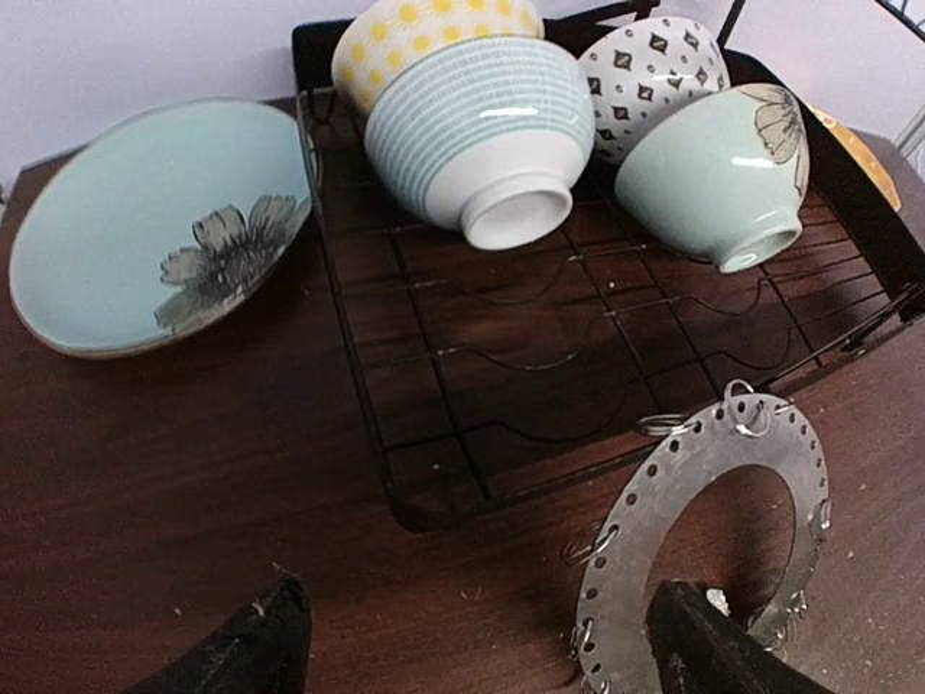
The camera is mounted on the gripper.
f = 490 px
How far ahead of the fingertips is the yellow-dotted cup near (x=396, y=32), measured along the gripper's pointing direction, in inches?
That'd be 6.5 inches.

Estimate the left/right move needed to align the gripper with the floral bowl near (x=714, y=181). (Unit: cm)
That's 10.6 centimetres to the right.

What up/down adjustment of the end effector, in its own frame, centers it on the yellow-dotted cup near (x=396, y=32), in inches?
You'd move 5.7 inches up.

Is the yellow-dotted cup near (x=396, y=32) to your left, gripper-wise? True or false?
True.

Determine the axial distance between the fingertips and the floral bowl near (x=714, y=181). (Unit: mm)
150 millimetres in the pointing direction.

